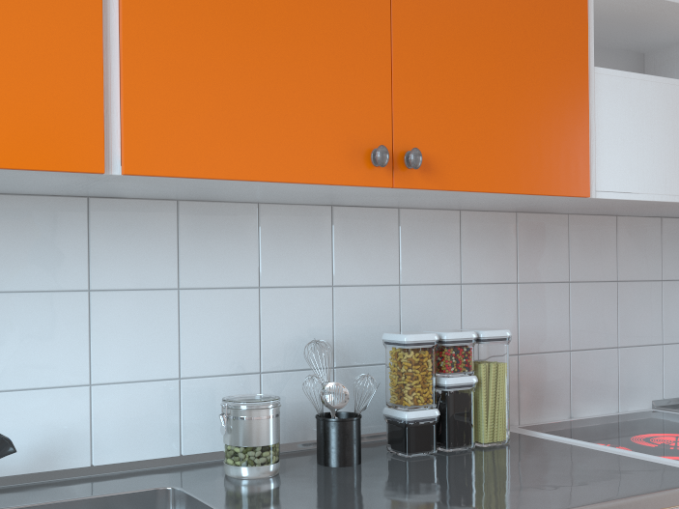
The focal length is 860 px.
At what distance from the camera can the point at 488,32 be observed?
1.75 m

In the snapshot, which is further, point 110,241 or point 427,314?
point 427,314

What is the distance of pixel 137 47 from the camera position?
1.36 meters

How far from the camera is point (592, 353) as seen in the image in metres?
2.39

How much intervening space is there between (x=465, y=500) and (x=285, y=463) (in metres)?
0.45

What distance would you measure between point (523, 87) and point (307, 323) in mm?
682

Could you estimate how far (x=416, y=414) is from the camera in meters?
1.81

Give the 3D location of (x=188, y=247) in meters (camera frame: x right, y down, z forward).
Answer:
(-0.31, -0.01, 1.78)

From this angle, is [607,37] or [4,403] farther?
[607,37]

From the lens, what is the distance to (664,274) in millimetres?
2551

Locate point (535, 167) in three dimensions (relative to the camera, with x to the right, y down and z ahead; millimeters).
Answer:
(405, -179, 1803)

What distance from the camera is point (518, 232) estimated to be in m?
2.26

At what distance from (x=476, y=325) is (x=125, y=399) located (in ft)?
3.02

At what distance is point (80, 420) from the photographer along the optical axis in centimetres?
165

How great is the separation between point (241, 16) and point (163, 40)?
15 centimetres

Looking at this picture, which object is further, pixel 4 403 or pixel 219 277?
pixel 219 277

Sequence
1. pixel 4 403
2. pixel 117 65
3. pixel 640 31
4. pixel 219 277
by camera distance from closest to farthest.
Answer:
pixel 117 65 → pixel 4 403 → pixel 219 277 → pixel 640 31

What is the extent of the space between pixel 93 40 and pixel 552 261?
1421 mm

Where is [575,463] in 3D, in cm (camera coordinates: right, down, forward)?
(48, 42, 174)

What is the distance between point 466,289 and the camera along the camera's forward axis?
2.16 metres

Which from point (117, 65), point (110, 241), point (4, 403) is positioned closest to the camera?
point (117, 65)

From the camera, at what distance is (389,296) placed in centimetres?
204

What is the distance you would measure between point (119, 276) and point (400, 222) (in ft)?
2.30
